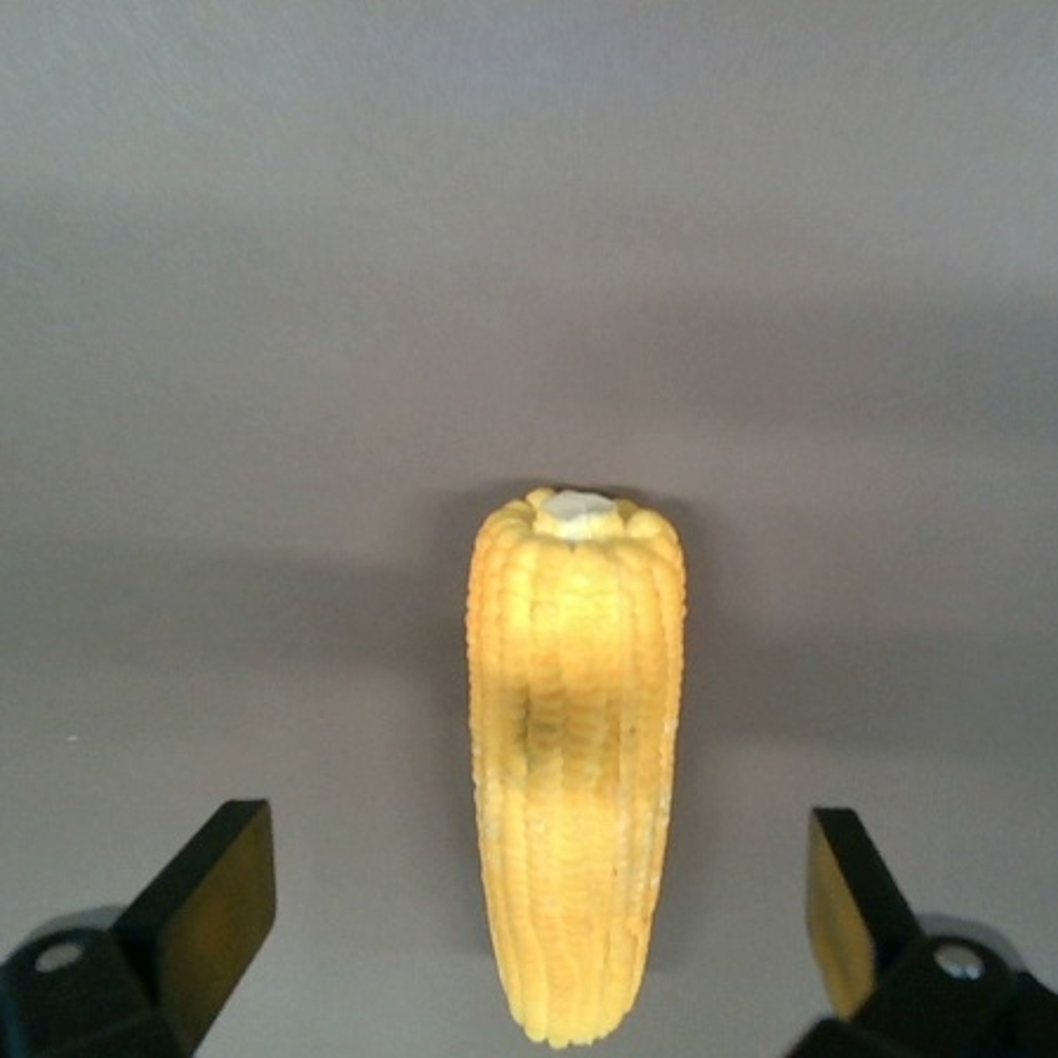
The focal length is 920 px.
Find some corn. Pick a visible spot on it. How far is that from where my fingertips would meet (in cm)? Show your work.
Where the fingertips would meet: pixel (549, 828), depth ≈ 16.4 cm
Corn: pixel (580, 576), depth ≈ 19.1 cm
Forward = object depth - fingertip depth = 19.1 - 16.4 = 2.7 cm
Right of the fingertips ≈ 0.5 cm
Down from the fingertips ≈ -4.3 cm
Distance = sqrt(forward^2 + right^2 + down^2) = sqrt(2.7^2 + 0.5^2 + (-4.3)^2) = 5.1 cm
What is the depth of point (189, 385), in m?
0.222
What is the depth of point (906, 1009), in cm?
9.6
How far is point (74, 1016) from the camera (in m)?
0.095
